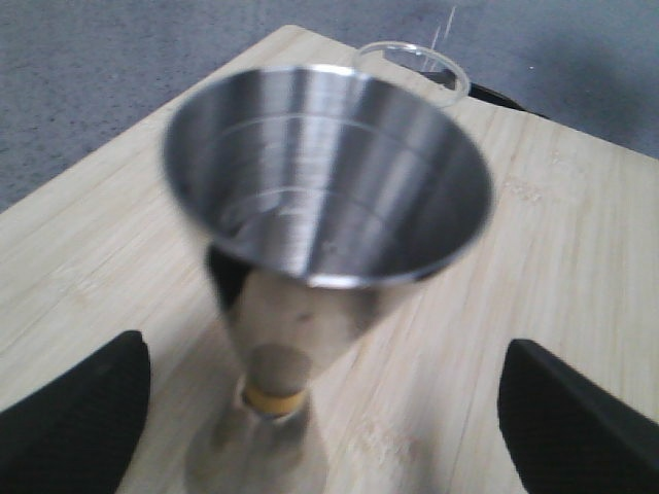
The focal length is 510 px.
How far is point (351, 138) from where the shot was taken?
90 millimetres

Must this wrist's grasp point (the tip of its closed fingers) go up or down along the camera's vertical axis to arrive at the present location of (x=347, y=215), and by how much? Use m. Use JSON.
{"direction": "up", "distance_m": 0.035}

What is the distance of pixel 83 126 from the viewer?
267mm

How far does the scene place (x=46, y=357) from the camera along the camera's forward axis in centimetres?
15.9

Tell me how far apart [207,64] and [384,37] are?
0.153 metres

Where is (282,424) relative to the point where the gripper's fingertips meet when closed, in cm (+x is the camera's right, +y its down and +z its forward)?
(-1.0, 1.2, 0.0)

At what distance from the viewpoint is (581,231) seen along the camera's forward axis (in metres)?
0.251

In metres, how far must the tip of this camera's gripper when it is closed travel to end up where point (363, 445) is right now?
0.057

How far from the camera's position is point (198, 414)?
6.20 inches

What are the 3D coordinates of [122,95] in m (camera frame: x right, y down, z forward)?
(-0.119, -0.075, 0.292)

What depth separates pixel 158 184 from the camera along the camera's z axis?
8.80 inches

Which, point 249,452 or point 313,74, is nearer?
point 313,74

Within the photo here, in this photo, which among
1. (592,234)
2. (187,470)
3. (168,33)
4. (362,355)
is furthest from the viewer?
(168,33)

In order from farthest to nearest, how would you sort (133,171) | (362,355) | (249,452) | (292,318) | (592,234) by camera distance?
(592,234), (133,171), (362,355), (249,452), (292,318)

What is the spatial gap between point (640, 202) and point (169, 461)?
26.3cm

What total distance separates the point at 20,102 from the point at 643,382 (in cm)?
31.8

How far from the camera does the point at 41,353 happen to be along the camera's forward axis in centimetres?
16.0

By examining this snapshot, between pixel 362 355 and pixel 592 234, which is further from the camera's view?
pixel 592 234

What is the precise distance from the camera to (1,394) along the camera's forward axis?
0.149 m

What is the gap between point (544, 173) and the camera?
28.1cm

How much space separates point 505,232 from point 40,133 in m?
0.234

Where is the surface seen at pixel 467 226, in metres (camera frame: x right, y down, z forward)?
(0.019, 0.000, 0.072)

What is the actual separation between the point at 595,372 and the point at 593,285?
0.046 metres

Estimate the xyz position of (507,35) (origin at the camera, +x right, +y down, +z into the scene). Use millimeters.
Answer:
(157, -170, 455)

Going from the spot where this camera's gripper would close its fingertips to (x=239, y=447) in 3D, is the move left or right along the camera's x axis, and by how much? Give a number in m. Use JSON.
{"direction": "left", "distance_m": 0.022}

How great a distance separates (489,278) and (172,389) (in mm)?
135
